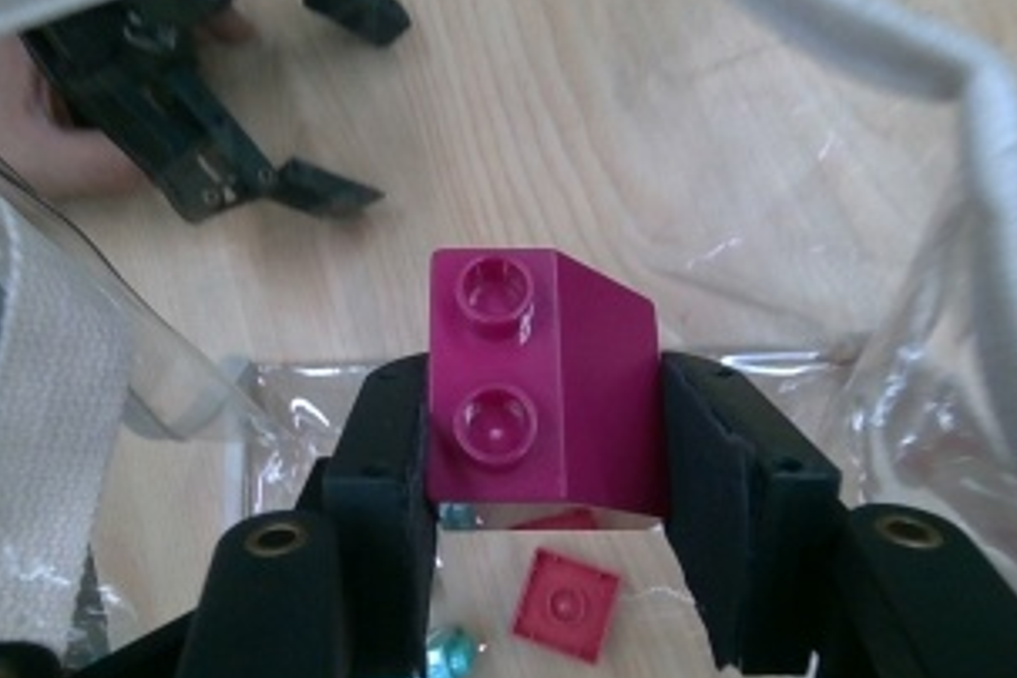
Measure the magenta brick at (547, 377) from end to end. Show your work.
Physical span: about 3.1 cm
Edges: (547, 250), (547, 501)
Apparent span = 501 - 250 = 251 px
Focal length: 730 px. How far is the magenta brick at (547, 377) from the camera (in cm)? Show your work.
Depth = focal length * physical span / apparent span = 730 * 3.1 / 251 = 9.0 cm
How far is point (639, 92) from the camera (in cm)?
30.2
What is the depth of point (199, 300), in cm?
29.7
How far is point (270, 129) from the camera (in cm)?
31.2
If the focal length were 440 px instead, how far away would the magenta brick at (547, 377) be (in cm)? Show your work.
Depth = focal length * physical span / apparent span = 440 * 3.1 / 251 = 5.4 cm
